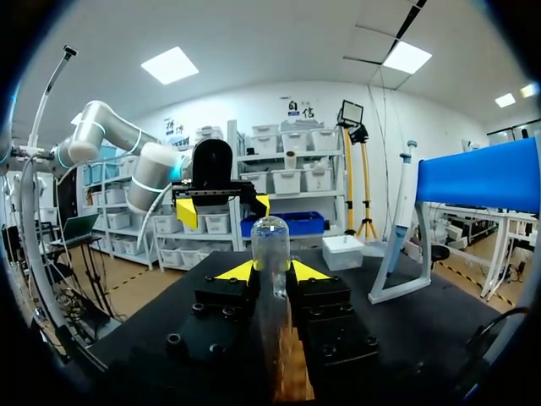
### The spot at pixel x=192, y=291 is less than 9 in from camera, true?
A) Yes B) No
B

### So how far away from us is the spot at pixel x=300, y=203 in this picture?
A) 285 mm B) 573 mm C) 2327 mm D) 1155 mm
C

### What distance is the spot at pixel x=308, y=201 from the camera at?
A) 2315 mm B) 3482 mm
A

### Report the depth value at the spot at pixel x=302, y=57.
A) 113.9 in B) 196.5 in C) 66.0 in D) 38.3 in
C

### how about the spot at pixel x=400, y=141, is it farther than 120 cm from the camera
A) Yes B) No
A

